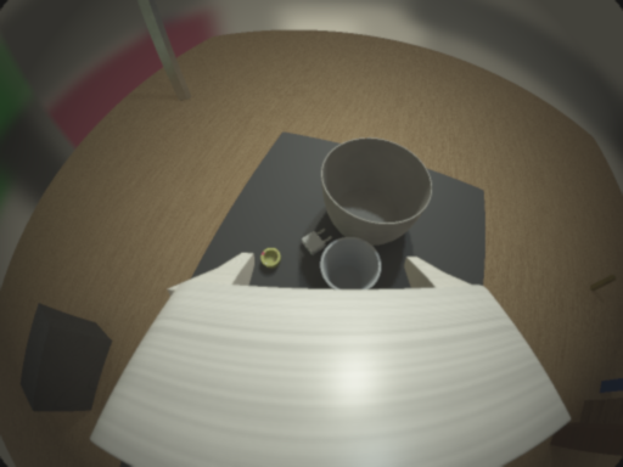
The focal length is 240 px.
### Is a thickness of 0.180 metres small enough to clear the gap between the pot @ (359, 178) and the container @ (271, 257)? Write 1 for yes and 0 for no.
0

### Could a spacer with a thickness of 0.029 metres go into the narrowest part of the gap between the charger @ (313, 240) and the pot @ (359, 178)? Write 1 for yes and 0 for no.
0

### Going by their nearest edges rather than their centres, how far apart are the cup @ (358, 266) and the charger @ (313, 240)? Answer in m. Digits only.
0.039

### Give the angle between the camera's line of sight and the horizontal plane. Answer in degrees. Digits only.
62

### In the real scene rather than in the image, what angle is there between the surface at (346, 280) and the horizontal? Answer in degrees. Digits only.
0

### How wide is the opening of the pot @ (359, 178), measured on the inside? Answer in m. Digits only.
0.167

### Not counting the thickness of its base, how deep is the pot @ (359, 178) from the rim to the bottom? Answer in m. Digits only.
0.112

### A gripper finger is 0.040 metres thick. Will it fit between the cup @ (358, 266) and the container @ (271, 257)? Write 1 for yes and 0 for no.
1

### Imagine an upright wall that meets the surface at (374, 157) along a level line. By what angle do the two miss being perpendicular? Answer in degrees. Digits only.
84

